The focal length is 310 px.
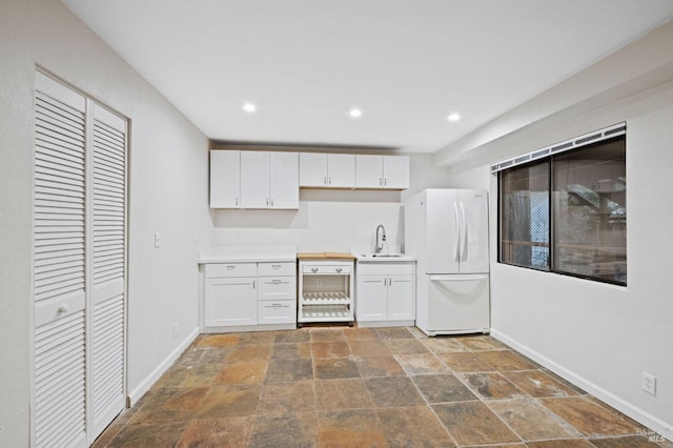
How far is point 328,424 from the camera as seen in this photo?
2.03m

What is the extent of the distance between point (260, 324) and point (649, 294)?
3537mm

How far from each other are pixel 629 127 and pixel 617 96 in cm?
23

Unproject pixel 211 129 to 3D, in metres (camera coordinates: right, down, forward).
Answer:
(-1.46, -1.11, 3.59)

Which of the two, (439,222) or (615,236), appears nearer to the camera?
(615,236)

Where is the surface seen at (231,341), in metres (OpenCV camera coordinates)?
(-1.18, 1.32, 3.44)

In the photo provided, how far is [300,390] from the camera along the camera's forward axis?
7.98ft

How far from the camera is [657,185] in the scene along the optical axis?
1955 mm

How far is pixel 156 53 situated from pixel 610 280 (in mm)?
3627

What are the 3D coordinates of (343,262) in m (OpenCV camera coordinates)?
(0.09, 0.49, 3.92)

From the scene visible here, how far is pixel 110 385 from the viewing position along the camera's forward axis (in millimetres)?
1993

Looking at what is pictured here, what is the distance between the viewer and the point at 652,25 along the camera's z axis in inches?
66.6

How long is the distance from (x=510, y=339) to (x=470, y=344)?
417 millimetres

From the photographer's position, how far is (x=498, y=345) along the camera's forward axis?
3.36 m

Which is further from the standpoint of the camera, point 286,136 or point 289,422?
point 286,136

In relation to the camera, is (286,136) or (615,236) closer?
(615,236)

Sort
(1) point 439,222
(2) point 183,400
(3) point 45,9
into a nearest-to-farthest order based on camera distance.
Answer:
(3) point 45,9 → (2) point 183,400 → (1) point 439,222

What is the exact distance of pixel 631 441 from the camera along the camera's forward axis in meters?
1.86

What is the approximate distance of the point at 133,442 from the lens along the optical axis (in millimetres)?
1854

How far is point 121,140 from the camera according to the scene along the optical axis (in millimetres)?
2102

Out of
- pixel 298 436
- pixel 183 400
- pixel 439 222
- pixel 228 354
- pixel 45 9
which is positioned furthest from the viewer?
pixel 439 222

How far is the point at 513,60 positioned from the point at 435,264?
2.24 meters

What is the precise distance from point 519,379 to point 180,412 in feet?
8.88
